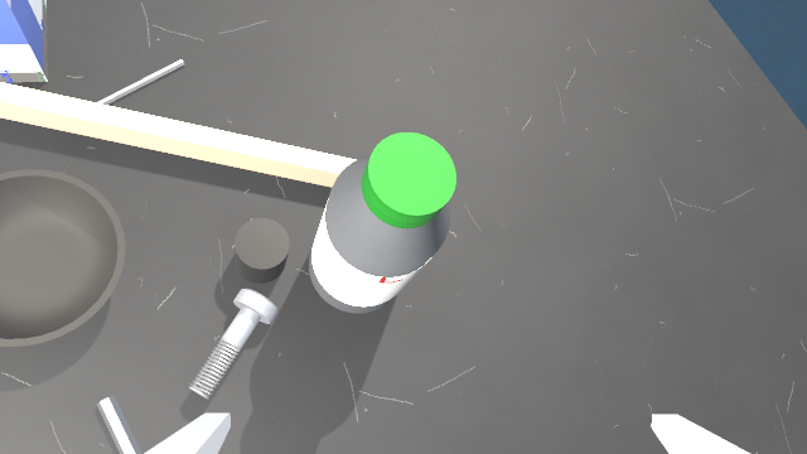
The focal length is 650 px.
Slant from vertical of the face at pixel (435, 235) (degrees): 25
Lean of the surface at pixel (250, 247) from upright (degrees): 90
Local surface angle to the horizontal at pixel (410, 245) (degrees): 65
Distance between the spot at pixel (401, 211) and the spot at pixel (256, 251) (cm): 10
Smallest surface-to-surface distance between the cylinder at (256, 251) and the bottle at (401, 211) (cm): 1
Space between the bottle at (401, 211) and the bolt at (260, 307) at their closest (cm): 2
